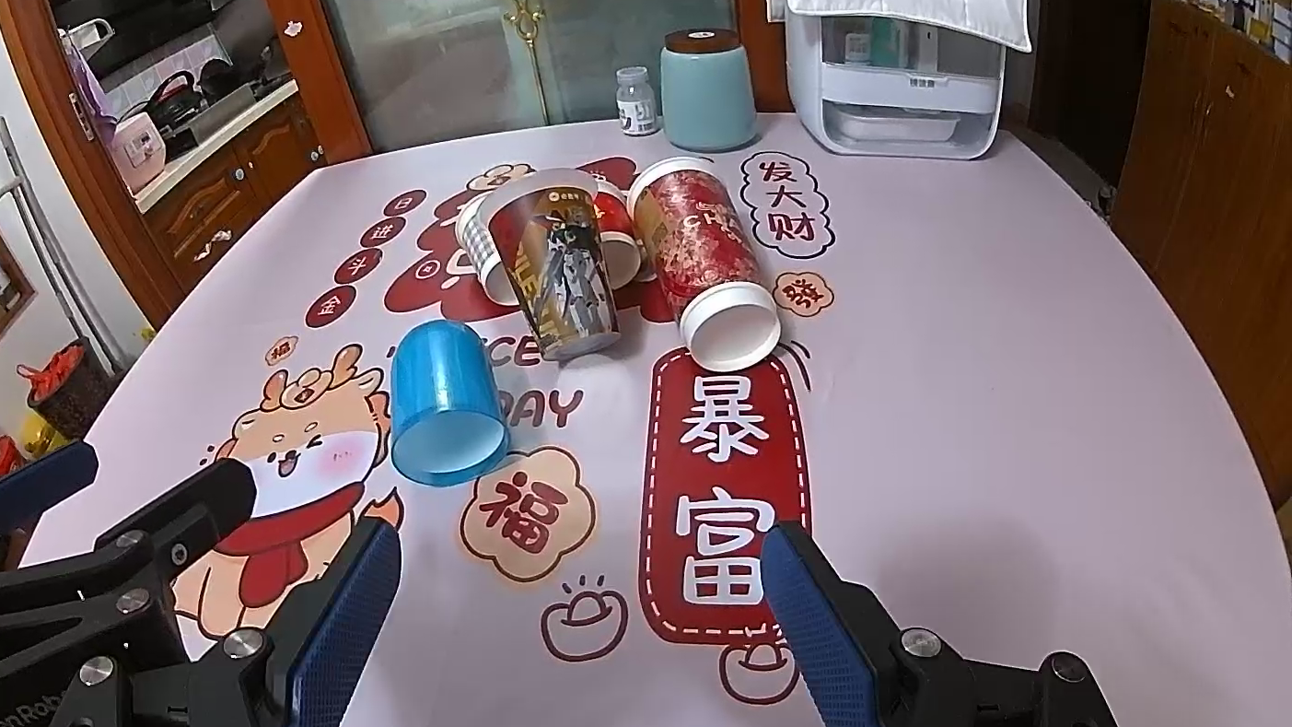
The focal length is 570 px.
Operator: The translucent blue plastic cup: how long? Roughly is fine.
Robot: 4 inches
Operator: So how far away from us is the translucent blue plastic cup in this picture? Roughly is fine.
Robot: 13 inches
